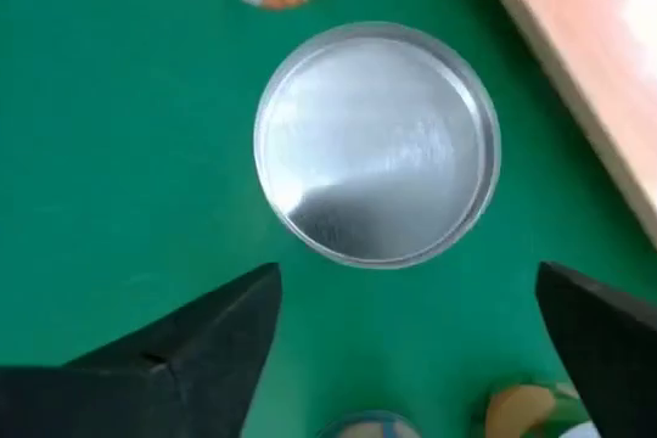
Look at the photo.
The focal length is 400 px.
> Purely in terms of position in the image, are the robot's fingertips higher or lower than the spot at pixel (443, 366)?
Higher
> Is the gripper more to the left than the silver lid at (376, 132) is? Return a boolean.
False
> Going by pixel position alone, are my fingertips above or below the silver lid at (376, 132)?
Below
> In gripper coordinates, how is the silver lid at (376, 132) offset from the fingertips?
Left by 1.2 cm; up by 3.9 cm; forward by 1.6 cm
